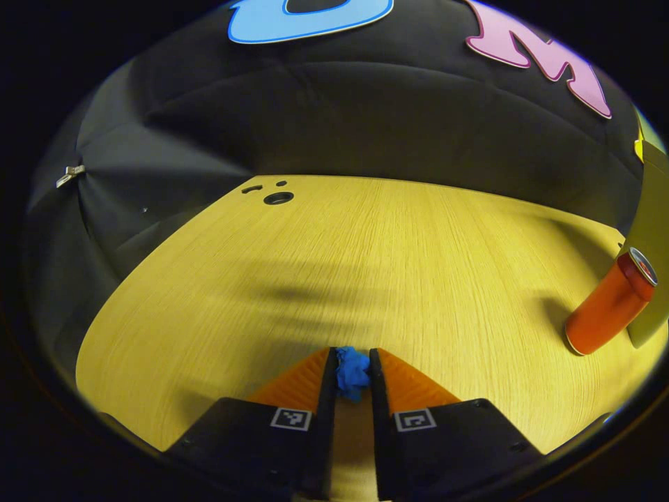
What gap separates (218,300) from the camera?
189 mm

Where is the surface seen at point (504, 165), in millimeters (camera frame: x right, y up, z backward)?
(305, 183, -293)

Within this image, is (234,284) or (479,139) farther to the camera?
(479,139)

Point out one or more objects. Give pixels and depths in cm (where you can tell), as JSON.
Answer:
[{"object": "orange pop can", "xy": [610, 305]}, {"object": "wooden table", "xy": [380, 265], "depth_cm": 22.2}, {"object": "small blue crumpled paper", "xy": [352, 372], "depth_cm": 11.5}]

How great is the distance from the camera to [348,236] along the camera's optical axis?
0.880 feet

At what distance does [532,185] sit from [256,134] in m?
0.557

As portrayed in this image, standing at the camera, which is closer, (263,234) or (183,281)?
(183,281)

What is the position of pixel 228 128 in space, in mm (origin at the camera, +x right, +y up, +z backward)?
(-216, 276, -345)

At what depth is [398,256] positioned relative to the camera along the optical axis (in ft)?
0.767

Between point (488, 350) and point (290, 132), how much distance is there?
0.450 metres

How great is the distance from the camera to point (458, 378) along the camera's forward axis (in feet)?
0.389

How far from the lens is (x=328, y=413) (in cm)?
7.0

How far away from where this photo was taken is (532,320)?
5.66 inches

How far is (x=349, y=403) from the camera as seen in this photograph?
0.110 metres

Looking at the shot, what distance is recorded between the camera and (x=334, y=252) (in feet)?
0.795

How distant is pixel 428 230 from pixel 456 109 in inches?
9.29

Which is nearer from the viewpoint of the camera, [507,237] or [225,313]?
[225,313]

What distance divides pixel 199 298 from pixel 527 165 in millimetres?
552
